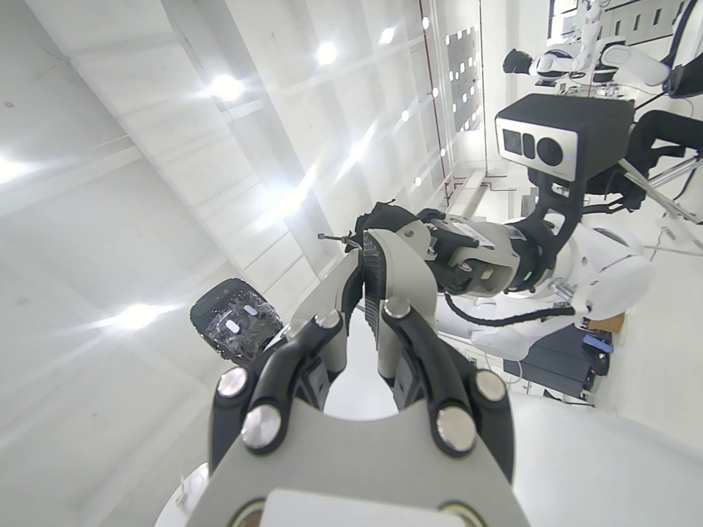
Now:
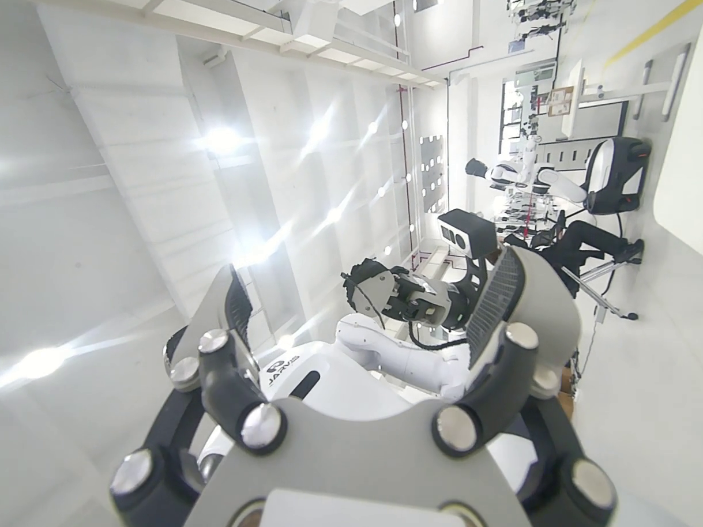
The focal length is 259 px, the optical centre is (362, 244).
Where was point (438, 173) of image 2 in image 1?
[471, 79]
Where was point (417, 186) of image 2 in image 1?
[446, 101]
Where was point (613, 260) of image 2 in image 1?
[696, 155]
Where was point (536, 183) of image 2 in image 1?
[598, 68]
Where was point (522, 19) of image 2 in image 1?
out of view
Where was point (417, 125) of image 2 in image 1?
[442, 20]
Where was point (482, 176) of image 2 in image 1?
[526, 71]
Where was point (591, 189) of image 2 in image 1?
[677, 63]
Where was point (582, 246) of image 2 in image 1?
[655, 143]
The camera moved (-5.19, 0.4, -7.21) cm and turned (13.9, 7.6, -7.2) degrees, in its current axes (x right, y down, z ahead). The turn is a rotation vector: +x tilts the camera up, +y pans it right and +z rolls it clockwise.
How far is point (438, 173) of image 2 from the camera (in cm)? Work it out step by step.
In image 1: (471, 79)
Lens distortion: small
With the camera's turn undone = (471, 79) rotated by (-13.9, -7.6, 7.2) degrees = (437, 172)
Disparity in x = 437 − 438 = -1 px, too small to triangulate
Depth by eye ≈ 765.3 cm
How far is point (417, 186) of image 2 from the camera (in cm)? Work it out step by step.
In image 1: (446, 101)
Lens distortion: small
With the camera's turn undone = (446, 101) rotated by (-13.9, -7.6, 7.2) degrees = (415, 186)
Disparity in x = 415 − 417 = -2 px, too small to triangulate
Depth by eye ≈ 784.0 cm
